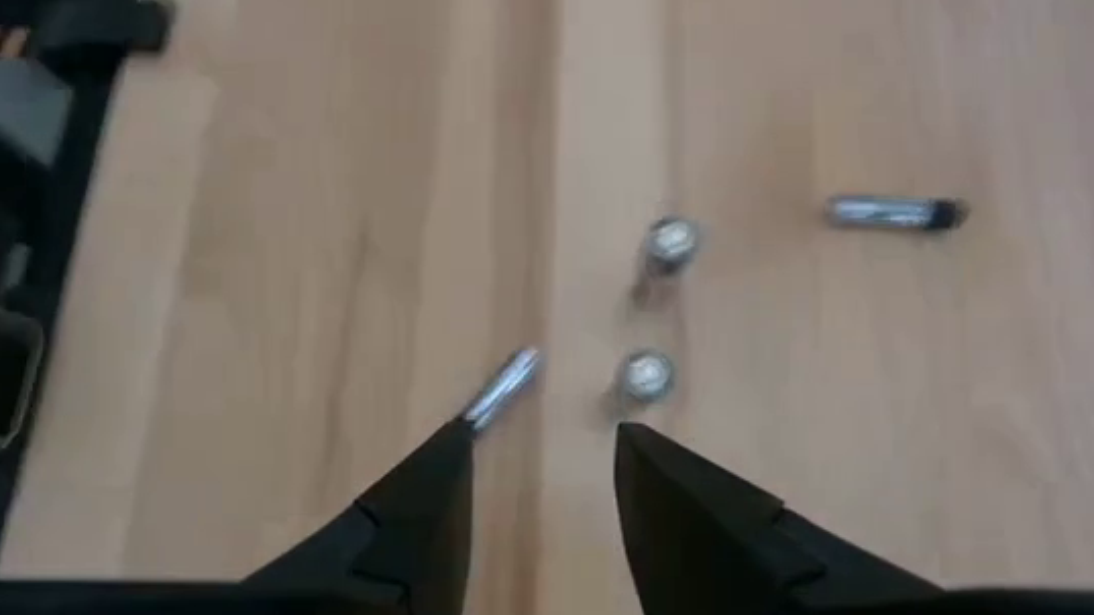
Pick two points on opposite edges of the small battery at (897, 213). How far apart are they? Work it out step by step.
Actual span ≈ 4.5 cm
Edges: (827, 211), (966, 215)
Span in the image = √((966 - 827)² + (215 - 211)²) = 139 px
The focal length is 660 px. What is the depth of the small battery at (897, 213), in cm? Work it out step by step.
Depth = focal length × actual span / span in the image = 660 × 4.5 / 139 = 21.4 cm
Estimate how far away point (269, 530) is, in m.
0.22
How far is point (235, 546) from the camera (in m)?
0.22
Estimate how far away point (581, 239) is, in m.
0.24
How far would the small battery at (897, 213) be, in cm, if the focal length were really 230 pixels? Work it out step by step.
Depth = focal length × actual span / span in the image = 230 × 4.5 / 139 = 7.4 cm
